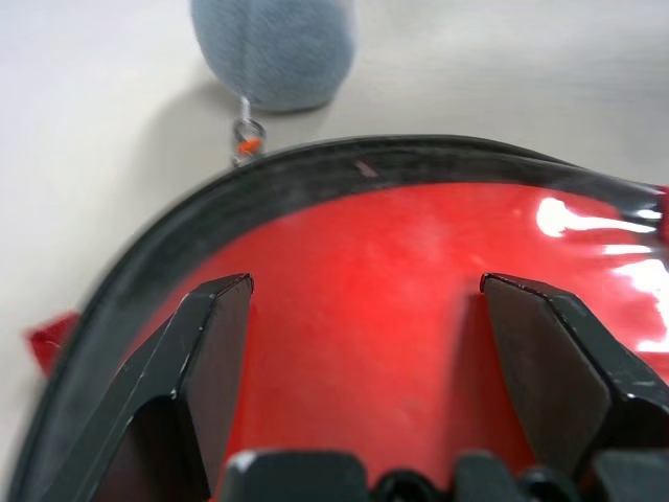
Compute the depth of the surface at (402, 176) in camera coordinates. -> 133mm
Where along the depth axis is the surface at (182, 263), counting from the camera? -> 118mm
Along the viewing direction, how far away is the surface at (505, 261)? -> 115mm
